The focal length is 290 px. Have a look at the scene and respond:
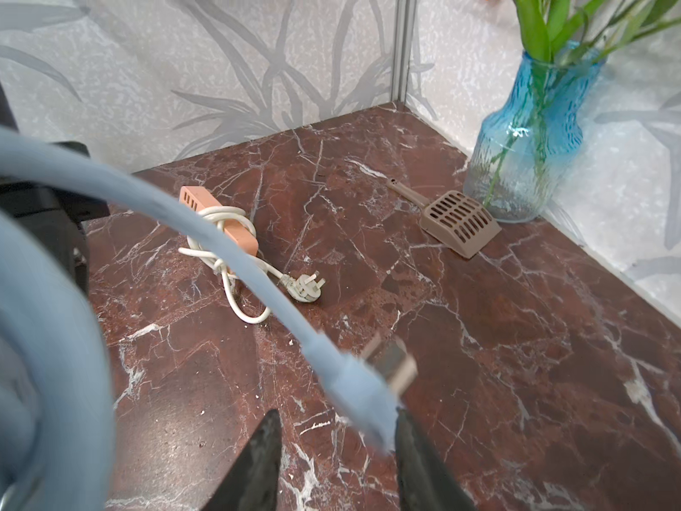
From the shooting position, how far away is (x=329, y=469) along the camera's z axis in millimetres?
269

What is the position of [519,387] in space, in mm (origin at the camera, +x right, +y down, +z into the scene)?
(188, 129, 303)

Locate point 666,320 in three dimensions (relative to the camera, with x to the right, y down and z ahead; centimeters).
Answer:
(37.7, 7.0, 33.8)

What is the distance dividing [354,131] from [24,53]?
58.9 centimetres

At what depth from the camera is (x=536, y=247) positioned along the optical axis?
0.415 metres

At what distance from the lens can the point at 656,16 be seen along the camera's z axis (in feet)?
0.916

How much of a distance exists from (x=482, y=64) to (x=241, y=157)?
1.605 ft

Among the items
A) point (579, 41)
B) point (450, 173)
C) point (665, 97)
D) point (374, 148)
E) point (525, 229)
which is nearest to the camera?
point (665, 97)

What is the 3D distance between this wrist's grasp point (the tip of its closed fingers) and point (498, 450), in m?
0.260

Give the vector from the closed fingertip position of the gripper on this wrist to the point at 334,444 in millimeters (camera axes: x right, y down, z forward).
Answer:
(-5, 122, 186)

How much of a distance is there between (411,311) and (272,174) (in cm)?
37.2

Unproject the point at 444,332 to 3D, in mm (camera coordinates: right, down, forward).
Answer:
(124, 86, 345)

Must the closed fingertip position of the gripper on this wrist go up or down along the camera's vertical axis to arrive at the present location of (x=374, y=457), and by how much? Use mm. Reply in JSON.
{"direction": "down", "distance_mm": 129}

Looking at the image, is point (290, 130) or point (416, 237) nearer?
point (416, 237)

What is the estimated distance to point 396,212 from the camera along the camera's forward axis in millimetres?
478

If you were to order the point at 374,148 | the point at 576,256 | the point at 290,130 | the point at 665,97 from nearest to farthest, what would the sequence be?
the point at 665,97, the point at 576,256, the point at 374,148, the point at 290,130

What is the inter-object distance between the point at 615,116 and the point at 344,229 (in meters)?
0.370

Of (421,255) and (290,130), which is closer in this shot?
(421,255)

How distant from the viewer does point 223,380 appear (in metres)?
0.326

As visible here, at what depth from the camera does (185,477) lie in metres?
0.271

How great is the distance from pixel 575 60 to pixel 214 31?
58.2 centimetres

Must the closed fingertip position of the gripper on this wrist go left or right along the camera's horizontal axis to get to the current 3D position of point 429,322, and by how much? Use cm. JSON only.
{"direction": "right", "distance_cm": 11.0}

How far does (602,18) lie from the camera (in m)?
0.330

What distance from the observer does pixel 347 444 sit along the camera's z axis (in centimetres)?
28.1

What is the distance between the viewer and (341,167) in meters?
0.565

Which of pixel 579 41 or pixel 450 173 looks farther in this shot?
pixel 450 173

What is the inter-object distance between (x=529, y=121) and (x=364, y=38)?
0.445 m
